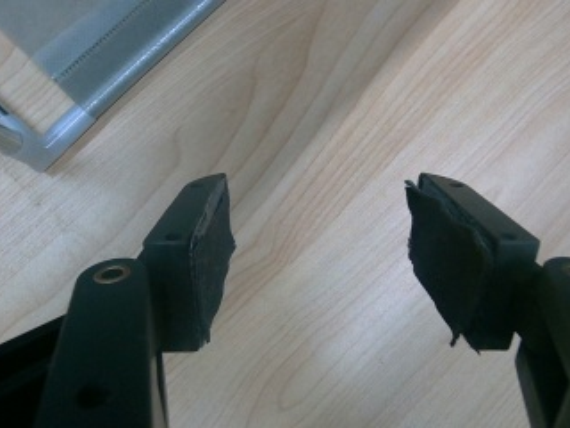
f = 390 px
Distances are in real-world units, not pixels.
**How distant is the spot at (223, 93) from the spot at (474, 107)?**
About 5.1 in.

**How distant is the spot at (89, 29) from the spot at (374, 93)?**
About 5.8 in.

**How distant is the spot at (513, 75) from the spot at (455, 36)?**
About 1.5 in.

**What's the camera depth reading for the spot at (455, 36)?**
About 8.0 in.

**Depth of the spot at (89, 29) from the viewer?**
About 7.6 in.

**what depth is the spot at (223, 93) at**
About 7.6 in.

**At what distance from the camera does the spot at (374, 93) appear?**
About 7.8 in.

